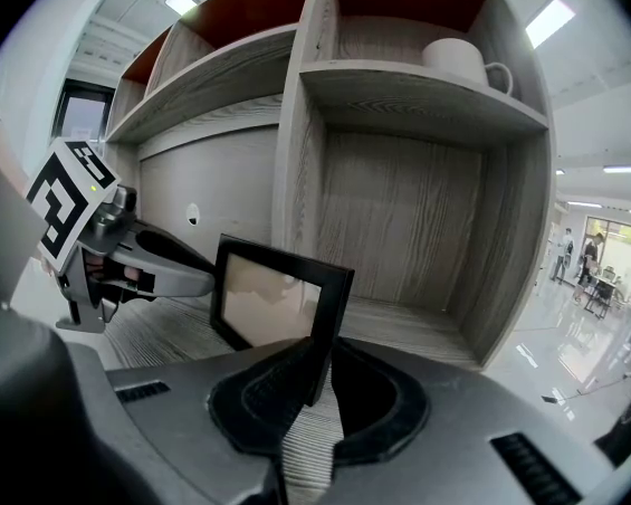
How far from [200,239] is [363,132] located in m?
0.400

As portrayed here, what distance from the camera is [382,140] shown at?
21.4cm

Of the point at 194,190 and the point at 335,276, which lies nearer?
the point at 335,276

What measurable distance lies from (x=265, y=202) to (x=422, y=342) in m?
0.327

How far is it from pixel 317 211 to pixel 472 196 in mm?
246

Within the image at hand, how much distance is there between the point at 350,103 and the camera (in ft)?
0.480

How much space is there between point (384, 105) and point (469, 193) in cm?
18.5

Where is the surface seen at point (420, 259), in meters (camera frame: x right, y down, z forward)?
(0.169, 0.011, 0.243)

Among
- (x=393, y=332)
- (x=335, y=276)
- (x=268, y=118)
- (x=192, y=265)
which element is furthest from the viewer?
(x=268, y=118)

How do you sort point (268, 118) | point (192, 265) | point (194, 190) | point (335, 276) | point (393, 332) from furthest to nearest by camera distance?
point (194, 190), point (268, 118), point (393, 332), point (192, 265), point (335, 276)

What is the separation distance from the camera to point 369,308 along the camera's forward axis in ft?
0.823

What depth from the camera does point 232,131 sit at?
264 mm

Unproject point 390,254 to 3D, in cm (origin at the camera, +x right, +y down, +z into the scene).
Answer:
(12.0, 0.3, 25.5)

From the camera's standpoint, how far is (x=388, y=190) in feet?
0.761

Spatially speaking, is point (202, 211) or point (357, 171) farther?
point (202, 211)

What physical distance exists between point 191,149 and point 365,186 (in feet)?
1.284

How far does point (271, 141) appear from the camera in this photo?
25.8 centimetres

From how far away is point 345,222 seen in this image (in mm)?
262

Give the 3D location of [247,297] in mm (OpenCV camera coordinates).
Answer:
(-61, 40, 143)

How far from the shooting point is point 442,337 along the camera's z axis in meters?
0.180

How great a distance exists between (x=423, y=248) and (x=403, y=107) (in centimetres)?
19.8

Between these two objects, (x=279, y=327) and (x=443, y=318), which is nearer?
(x=279, y=327)

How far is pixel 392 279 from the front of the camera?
0.868 ft
